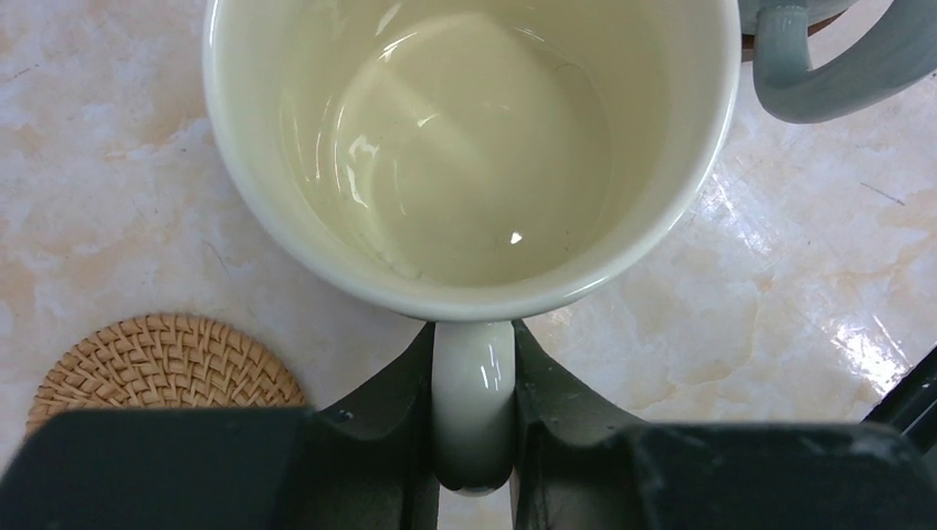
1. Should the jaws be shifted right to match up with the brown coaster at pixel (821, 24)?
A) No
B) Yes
B
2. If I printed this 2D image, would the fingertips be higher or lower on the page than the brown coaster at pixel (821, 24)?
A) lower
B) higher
A
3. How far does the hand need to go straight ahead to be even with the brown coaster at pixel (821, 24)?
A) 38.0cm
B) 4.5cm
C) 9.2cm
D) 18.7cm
C
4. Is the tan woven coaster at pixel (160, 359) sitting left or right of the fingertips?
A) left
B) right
A
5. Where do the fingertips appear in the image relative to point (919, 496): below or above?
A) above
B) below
A
